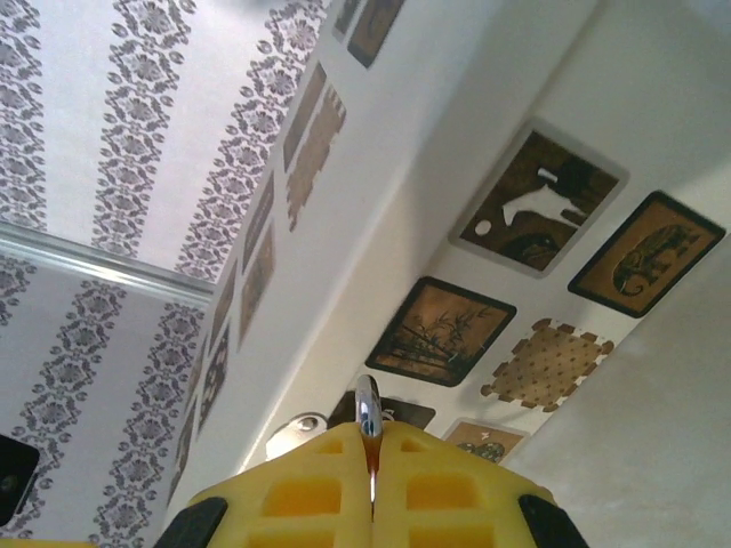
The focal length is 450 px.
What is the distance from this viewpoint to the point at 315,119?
151 millimetres

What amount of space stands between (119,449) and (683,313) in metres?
0.74

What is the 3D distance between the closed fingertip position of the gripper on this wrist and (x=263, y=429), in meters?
0.03

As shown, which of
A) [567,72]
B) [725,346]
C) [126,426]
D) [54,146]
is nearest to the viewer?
[567,72]

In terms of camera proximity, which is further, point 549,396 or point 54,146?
point 54,146

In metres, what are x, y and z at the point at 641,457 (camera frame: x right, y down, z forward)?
(0.067, 0.044, 0.109)

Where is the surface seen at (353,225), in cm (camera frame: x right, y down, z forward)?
(-0.2, -1.1, 9.0)

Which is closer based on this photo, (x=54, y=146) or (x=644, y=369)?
(x=644, y=369)

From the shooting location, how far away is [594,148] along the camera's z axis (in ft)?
0.28

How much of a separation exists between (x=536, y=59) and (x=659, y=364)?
83mm

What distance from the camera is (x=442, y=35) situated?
7.9 cm

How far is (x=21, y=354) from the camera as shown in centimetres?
65.1

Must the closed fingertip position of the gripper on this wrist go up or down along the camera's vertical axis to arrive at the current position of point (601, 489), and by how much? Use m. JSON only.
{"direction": "down", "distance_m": 0.019}

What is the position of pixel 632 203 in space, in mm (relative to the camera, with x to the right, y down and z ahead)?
(56, -16, 94)

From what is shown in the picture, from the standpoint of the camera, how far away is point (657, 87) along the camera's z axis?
3.14 inches

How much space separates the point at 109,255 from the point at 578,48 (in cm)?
82.8

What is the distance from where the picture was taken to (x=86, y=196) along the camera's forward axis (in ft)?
2.14

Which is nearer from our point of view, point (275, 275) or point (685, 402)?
point (685, 402)

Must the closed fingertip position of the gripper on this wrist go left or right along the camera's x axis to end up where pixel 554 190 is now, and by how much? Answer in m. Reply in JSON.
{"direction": "right", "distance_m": 0.036}

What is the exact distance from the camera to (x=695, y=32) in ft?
0.25

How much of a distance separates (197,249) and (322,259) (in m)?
0.69

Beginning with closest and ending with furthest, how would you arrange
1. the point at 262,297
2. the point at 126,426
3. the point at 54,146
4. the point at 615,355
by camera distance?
the point at 615,355 < the point at 262,297 < the point at 54,146 < the point at 126,426

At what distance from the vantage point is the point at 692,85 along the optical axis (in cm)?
8.1

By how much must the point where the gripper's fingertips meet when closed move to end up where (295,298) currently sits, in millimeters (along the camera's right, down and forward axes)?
(-18, -30, 19)

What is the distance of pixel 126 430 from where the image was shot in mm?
670

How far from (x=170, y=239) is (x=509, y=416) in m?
0.70
